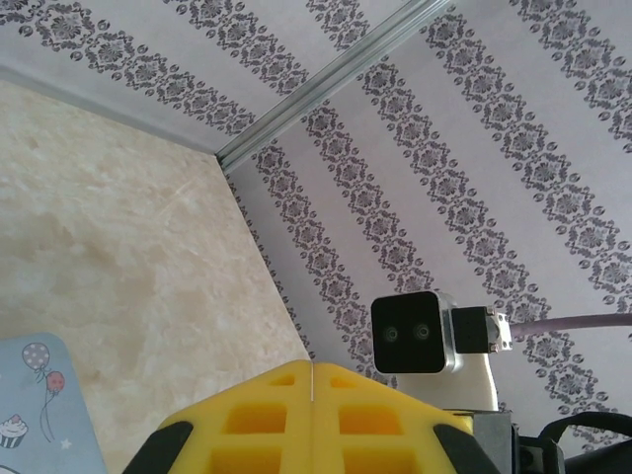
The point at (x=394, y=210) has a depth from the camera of seventy centimetres.
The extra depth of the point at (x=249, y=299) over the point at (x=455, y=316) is forty-one centimetres.
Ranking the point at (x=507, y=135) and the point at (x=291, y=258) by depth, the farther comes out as the point at (x=291, y=258).
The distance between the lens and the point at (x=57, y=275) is thirty-six centimetres.
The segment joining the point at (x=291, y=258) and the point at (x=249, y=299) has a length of nineteen centimetres.
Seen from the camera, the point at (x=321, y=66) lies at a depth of seventy-three centimetres.
